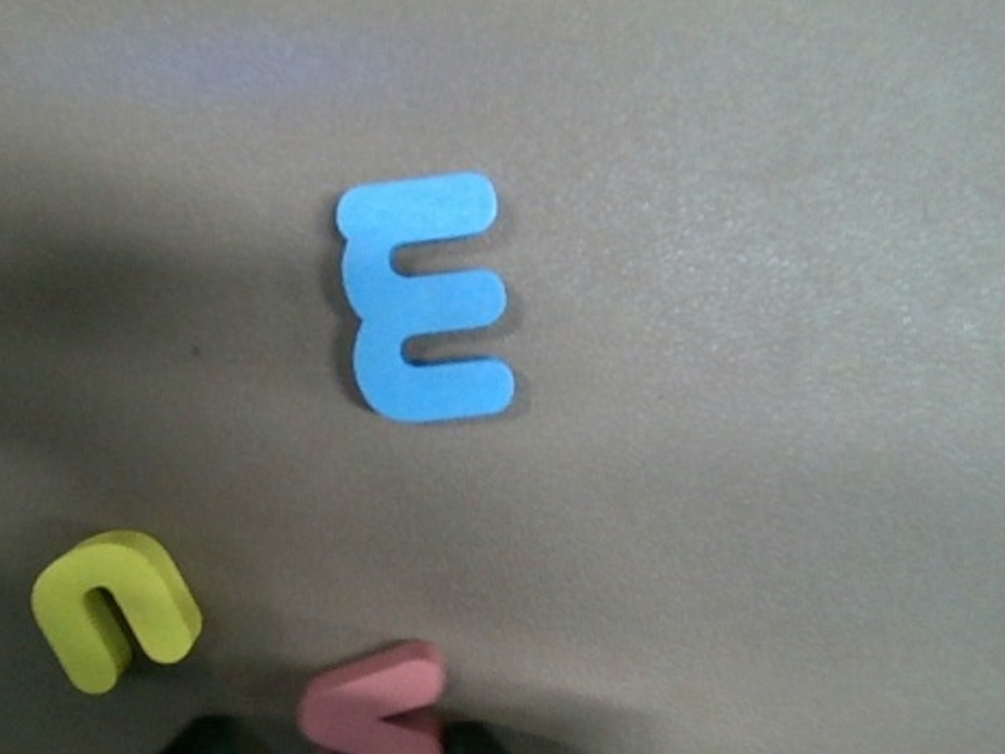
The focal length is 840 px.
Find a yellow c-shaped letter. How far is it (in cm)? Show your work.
Position in the image: (72, 607)
Opposite edges: (52, 647), (181, 572)
Apparent size = √((181 − 52)² + (647 − 572)²) = 149 px
Actual size ≈ 2.5 cm
Distance = focal length × actual size ÷ apparent size = 840 × 2.5 ÷ 149 = 14.1 cm
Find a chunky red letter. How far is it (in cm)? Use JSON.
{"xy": [373, 742], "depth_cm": 14.3}
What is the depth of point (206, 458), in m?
0.142
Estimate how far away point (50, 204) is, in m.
0.135
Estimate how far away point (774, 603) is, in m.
0.142
